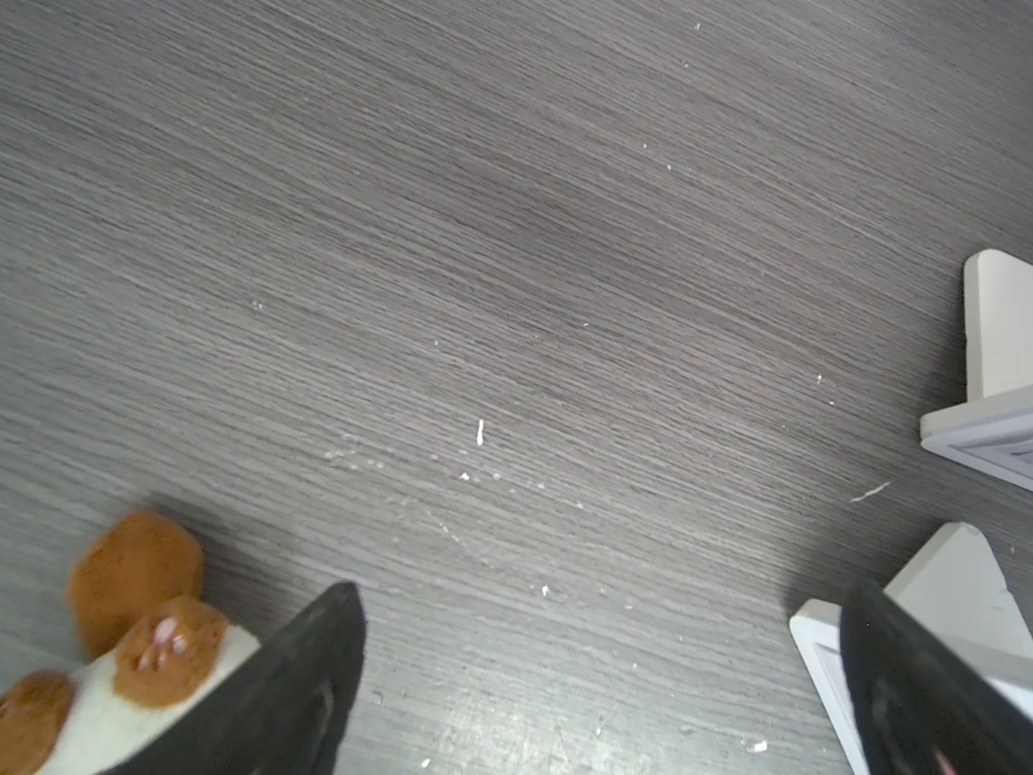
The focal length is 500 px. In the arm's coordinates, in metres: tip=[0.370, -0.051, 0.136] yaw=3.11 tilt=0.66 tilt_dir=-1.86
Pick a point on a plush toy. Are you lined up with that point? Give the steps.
Plush toy: at (65, 726)
Spot straight below the gripper: (536, 507)
Gap right in the picture ≈ -0.141 m
Gap up in the picture ≈ -0.047 m
Picture right, in the arm's axes = (cos(yaw), sin(yaw)) = (cos(3.11), sin(3.11)) = (-1.000, 0.032)
Picture up, in the arm's axes = (-sin(yaw), cos(yaw)) = (-0.032, -1.000)
Move = gap right · picture right + gap up · picture up = -0.141 · (-1.000, 0.032) + (-0.047) · (-0.032, -1.000) = (0.143, 0.042) m
New position = tip + move = (0.370, -0.051) + (0.143, 0.042) = (0.513, -0.009) m
Length of the move = √(0.143² + 0.042²) = 0.149 m
Lined up (within 0.02 m)? 0.149 ≥ 0.02, so no
